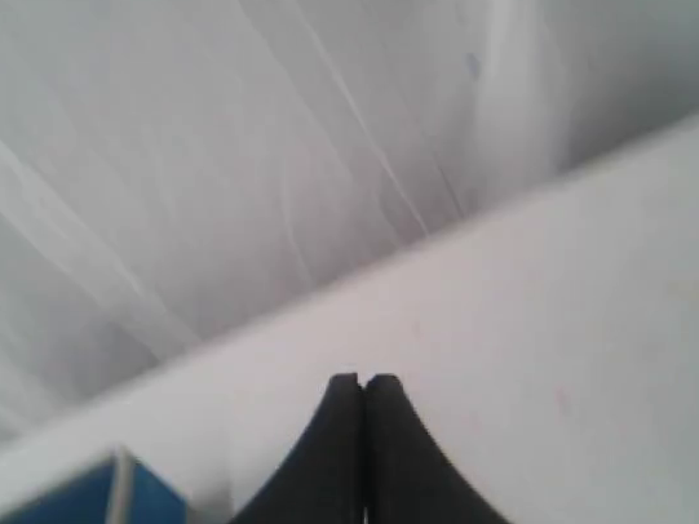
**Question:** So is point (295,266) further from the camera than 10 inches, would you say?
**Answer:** Yes.

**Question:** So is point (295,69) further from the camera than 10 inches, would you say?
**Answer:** Yes.

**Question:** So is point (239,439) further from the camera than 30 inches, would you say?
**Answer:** No.

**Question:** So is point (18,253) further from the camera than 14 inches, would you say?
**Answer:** Yes.

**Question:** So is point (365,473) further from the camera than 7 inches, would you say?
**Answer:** No.

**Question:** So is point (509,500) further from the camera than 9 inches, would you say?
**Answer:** Yes.

